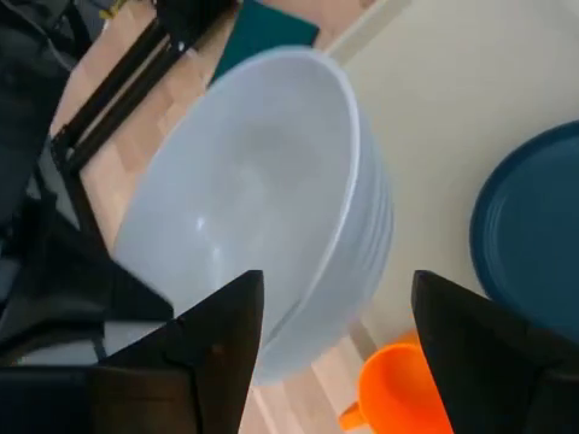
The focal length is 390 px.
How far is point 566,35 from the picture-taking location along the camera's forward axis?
0.342 meters

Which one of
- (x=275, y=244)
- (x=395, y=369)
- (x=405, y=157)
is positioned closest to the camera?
(x=275, y=244)

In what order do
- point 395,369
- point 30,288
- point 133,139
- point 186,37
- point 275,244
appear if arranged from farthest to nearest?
1. point 133,139
2. point 186,37
3. point 395,369
4. point 275,244
5. point 30,288

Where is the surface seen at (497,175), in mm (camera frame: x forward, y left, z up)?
(335, -183, 37)

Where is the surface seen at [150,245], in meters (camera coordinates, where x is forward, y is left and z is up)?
(0.212, 0.074, -0.015)

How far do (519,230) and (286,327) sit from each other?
0.292 metres

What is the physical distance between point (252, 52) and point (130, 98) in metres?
0.239

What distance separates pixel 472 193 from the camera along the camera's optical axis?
1.227ft

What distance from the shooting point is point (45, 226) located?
0.153 meters

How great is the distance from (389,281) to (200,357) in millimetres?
369

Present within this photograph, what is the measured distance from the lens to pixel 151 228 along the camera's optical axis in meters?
0.215

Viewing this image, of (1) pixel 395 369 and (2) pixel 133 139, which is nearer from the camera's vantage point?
(1) pixel 395 369

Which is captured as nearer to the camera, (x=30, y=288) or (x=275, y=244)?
(x=30, y=288)

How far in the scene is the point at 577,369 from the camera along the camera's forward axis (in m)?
0.056

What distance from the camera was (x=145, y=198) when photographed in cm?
21.6

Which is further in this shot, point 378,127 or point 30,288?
point 378,127

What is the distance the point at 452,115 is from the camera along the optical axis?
15.30 inches

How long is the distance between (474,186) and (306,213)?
0.255m

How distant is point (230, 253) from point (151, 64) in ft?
1.713

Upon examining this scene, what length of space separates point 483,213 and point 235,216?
23.7 centimetres

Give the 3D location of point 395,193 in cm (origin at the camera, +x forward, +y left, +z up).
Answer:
(41.5, -11.3, 2.5)

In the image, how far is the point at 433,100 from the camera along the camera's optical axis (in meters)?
0.400

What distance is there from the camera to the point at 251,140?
0.211m
